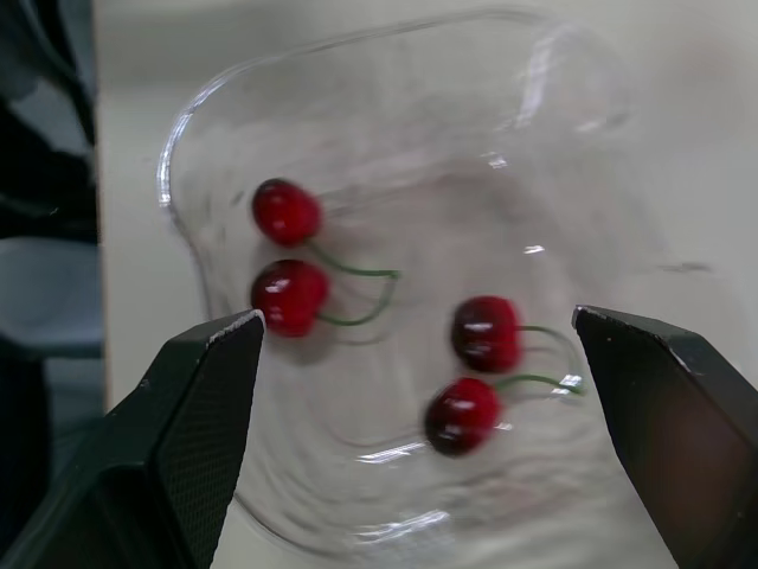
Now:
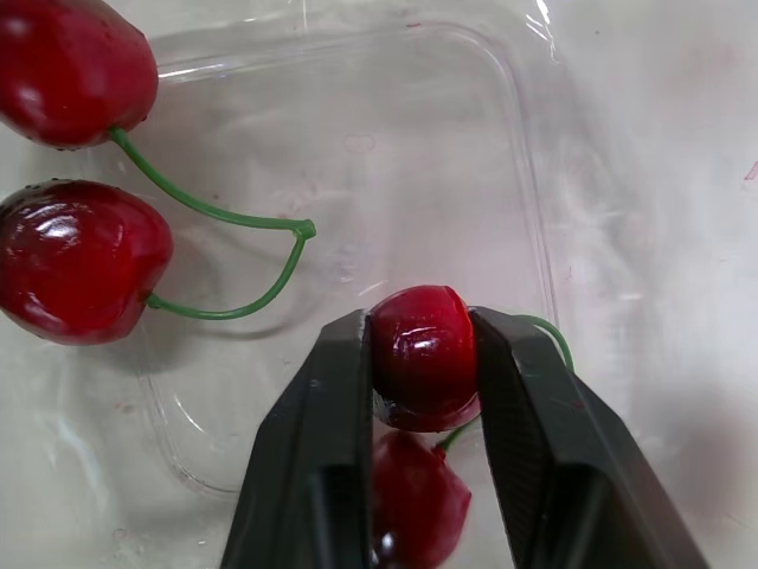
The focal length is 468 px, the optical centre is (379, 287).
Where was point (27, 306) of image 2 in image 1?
[270, 314]
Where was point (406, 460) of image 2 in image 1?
[455, 389]
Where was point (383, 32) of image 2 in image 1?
[427, 187]
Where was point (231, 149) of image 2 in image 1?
[354, 247]
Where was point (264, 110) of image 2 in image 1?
[370, 228]
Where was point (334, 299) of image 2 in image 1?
[411, 320]
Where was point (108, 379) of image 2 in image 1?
[291, 368]
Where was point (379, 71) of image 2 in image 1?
[426, 204]
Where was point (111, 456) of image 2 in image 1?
[291, 412]
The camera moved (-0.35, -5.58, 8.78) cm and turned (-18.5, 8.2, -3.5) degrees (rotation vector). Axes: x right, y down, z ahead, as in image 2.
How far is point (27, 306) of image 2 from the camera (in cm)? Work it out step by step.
In image 1: (270, 314)
Lens distortion: small
Without the rotation = (270, 314) rotated by (18.5, -8.2, 3.5) degrees = (194, 148)
Parallax in x = 194 − 27 = 167 px
Pixels from centre = 194 − 379 = -185 px
Depth = (focal length × move right − pixels from centre × move ahead) ÷ parallax = (468 × (-0.35) − (-185) × 8.78) ÷ 167 = (-163.8 − (-1624.3)) ÷ 167 = 1460.5 ÷ 167 = 8.7 cm
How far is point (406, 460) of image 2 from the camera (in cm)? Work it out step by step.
In image 1: (455, 389)
Lens distortion: small
Without the rotation = (455, 389) rotated by (18.5, -8.2, 3.5) degrees = (385, 238)
Parallax in y = 238 − 460 = -222 px
Pixels from centre = 238 − 287 = -49 px
Depth = (focal length × move down − pixels from centre × move ahead) ÷ parallax = (468 × (-5.58) − (-49) × 8.78) ÷ (-222) = (-2611.44 − (-430.22)) ÷ (-222) = -2181.22 ÷ (-222) = 9.8 cm
